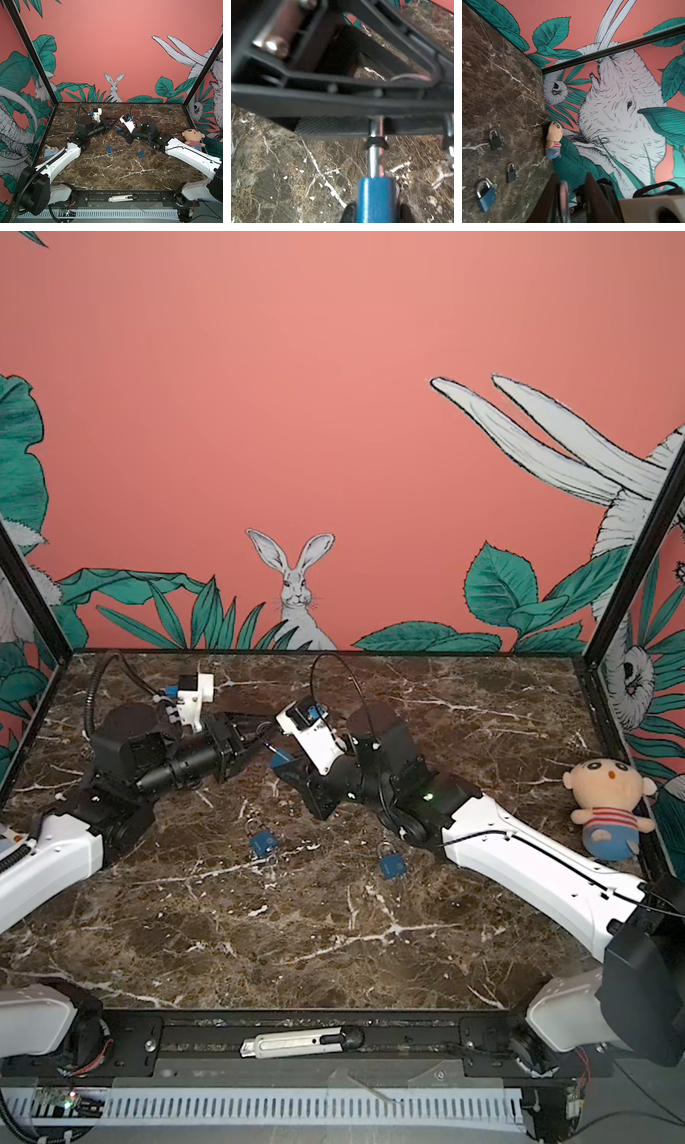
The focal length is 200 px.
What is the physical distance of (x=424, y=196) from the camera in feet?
1.02

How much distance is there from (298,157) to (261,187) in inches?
3.07

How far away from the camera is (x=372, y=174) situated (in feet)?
0.25

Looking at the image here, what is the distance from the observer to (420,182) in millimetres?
324

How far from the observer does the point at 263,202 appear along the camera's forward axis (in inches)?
15.35

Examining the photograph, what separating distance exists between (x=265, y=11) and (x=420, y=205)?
12.85 inches

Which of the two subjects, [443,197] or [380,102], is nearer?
[380,102]

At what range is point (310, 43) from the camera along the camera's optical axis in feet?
0.26

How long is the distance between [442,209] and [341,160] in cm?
18.7

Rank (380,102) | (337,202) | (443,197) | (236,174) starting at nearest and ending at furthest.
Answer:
(380,102), (443,197), (337,202), (236,174)

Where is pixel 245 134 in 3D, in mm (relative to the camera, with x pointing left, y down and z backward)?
(211, 46, -495)

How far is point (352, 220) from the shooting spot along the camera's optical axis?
0.07 meters

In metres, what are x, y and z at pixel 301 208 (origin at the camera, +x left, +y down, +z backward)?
(0.064, 0.152, -0.363)

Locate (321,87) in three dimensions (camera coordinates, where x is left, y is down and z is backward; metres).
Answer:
(0.006, -0.008, -0.069)

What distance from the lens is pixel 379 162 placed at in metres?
0.08

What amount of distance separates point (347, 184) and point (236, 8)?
329 mm

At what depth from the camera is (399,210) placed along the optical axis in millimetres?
73

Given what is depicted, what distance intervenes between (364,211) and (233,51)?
6.5 centimetres

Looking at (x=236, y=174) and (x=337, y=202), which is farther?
(x=236, y=174)

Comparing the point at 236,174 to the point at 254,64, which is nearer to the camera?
the point at 254,64

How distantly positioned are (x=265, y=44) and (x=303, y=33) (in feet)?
0.05

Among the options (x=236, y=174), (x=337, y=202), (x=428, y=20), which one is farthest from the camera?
(x=428, y=20)

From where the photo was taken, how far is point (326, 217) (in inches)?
13.46
